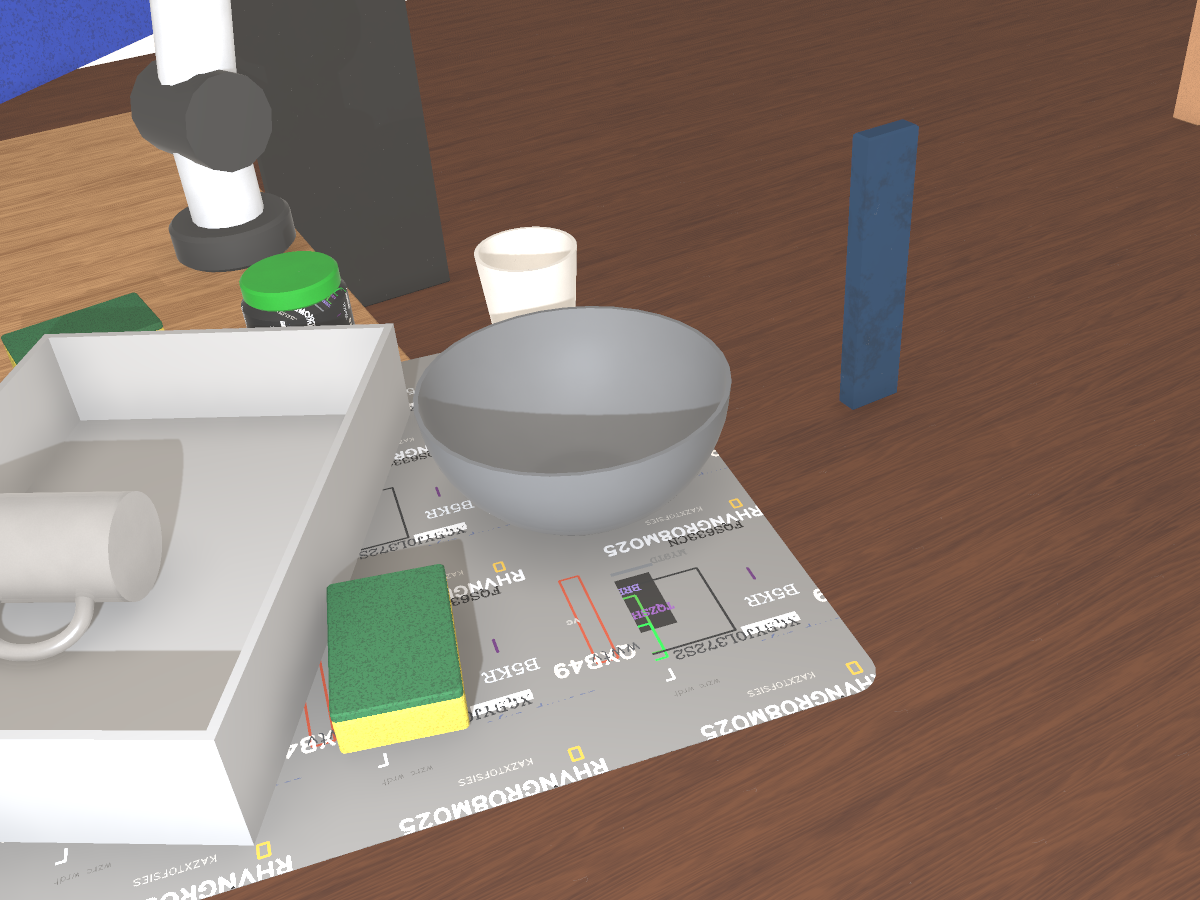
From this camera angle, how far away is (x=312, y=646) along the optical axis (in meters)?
0.66

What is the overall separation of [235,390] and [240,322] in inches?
6.48

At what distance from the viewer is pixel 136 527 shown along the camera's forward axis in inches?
27.86

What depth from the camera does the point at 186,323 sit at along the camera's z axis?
102.6 centimetres

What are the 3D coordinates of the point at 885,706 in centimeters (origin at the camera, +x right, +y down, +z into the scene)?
(41.1, 36.9, 170.7)

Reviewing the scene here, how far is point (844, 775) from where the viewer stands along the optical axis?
161.2 centimetres

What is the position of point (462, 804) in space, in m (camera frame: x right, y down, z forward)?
(-0.068, 0.174, 0.584)

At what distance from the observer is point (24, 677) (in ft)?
2.22

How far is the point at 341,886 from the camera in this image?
152.7 cm

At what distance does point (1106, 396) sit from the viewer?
7.576 ft

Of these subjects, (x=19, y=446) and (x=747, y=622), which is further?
(x=19, y=446)

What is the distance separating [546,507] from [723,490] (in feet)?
0.49

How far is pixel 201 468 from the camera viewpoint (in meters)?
0.84

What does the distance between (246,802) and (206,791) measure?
0.071 feet

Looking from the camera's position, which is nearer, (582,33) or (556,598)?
(556,598)

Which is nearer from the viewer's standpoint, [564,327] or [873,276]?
[564,327]

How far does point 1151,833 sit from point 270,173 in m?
2.08

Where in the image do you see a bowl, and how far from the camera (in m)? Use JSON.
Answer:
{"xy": [574, 416], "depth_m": 0.830}
